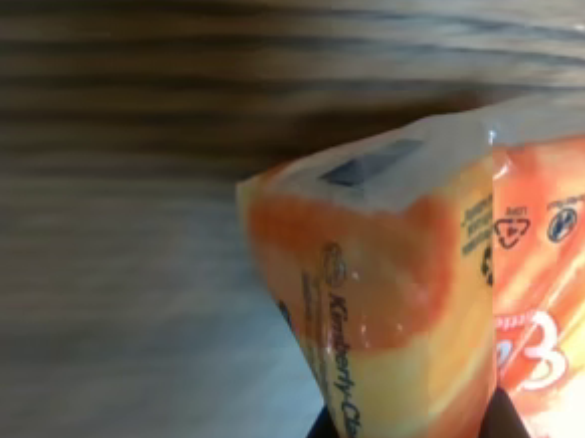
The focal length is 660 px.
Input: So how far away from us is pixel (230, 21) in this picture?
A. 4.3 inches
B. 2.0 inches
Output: A.
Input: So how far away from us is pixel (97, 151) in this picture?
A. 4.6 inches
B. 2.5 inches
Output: A.
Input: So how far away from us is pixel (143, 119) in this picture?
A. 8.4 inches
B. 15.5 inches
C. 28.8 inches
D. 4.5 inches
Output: D.
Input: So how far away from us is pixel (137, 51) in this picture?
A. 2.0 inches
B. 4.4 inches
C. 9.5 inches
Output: B.
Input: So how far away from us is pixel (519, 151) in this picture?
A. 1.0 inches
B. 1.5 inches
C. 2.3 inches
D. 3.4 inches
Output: D.
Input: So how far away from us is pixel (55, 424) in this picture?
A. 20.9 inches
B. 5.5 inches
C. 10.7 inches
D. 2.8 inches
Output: B.
